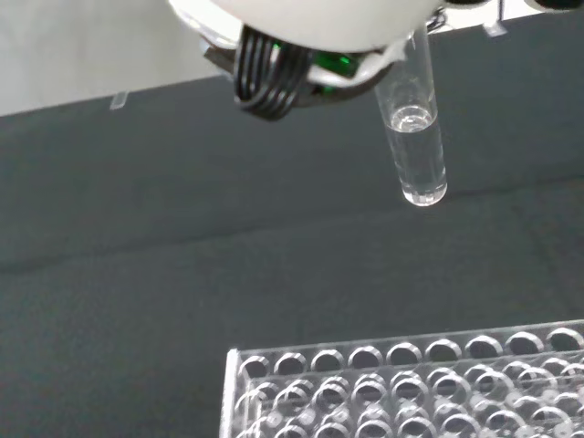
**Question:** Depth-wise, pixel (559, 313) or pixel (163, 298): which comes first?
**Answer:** Pixel (559, 313).

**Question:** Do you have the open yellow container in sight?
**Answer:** No.

